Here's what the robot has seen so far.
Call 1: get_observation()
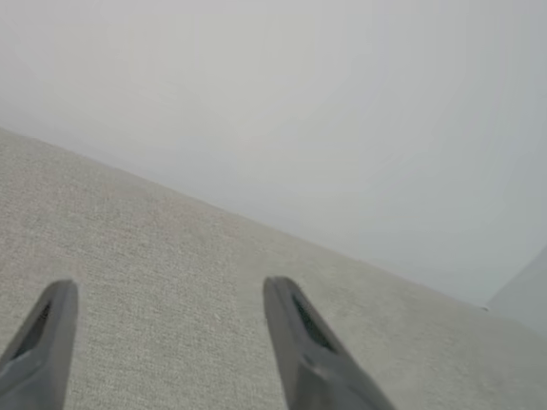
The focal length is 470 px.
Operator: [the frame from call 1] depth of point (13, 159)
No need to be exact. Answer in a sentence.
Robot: Point (13, 159) sits about 0.34 m away.
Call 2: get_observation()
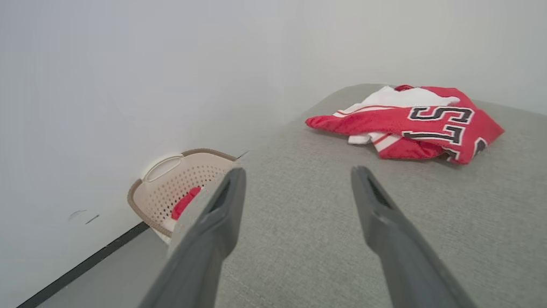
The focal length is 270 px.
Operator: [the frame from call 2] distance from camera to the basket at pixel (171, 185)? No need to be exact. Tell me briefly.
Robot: Looks like 0.77 m.
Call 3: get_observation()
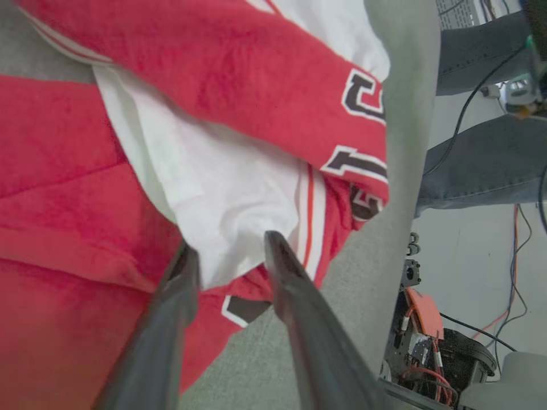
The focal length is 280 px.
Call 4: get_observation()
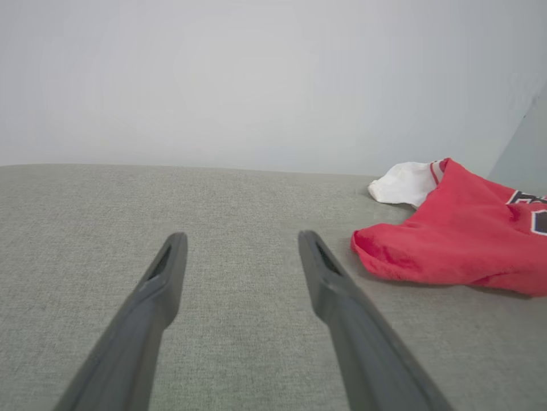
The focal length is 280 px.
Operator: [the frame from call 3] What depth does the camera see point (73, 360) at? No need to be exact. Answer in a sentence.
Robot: Its depth is about 0.09 m.
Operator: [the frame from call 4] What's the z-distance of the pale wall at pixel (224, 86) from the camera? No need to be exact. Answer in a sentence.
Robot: It's roughly 0.46 m from the lens.
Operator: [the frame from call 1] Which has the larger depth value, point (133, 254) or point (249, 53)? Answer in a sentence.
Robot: My answer is point (249, 53).
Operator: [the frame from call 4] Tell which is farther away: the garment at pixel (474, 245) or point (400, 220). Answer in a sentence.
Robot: It's point (400, 220).
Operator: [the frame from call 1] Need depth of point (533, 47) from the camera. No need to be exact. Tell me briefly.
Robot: Roughly 0.61 m from the viewpoint.
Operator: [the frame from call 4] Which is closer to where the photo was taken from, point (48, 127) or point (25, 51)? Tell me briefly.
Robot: Looks like point (25, 51).
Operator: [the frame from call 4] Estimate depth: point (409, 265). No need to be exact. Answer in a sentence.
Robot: It's roughly 0.23 m from the lens.
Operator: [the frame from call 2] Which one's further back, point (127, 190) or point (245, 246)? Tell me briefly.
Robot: Point (127, 190), by depth.
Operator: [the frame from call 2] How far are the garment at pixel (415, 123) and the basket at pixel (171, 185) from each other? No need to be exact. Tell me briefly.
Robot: Just about 0.66 m.
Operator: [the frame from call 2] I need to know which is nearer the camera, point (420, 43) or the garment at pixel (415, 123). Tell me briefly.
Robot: Looks like the garment at pixel (415, 123).
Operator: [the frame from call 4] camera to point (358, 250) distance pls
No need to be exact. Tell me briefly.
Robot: Looks like 0.25 m.
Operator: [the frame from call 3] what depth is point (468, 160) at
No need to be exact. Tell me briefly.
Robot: 0.54 m from the camera.
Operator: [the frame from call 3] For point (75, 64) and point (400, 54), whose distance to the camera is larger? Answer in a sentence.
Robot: Point (400, 54), it's more distant.
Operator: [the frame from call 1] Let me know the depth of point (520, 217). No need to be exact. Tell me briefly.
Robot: Close to 0.74 m.
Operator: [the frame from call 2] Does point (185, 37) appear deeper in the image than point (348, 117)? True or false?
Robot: true
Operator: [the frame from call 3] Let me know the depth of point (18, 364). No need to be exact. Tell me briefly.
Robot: Estimated at 0.08 m.
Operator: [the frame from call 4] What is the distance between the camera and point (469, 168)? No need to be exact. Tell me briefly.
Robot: Depth: 0.66 m.
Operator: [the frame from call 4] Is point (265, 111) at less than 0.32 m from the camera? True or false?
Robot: false
